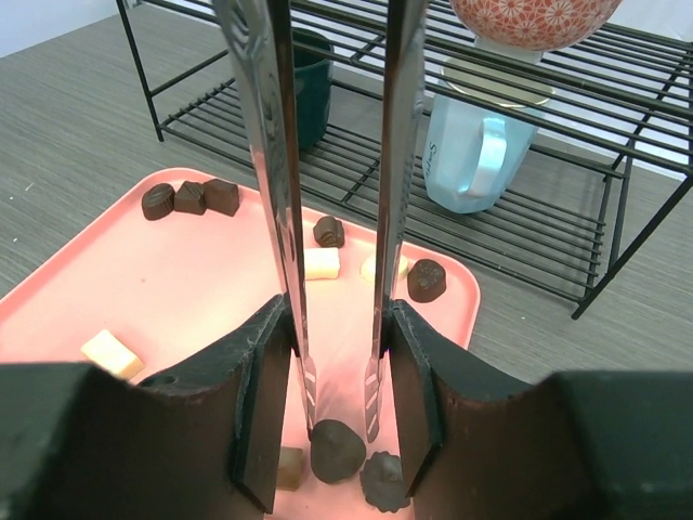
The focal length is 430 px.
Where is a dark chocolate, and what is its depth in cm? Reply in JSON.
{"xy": [336, 451], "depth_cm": 22.6}
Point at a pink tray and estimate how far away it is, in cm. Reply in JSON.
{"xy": [195, 283], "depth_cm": 32.0}
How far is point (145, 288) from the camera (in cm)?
31.4
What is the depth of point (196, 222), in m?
0.360
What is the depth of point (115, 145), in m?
0.426
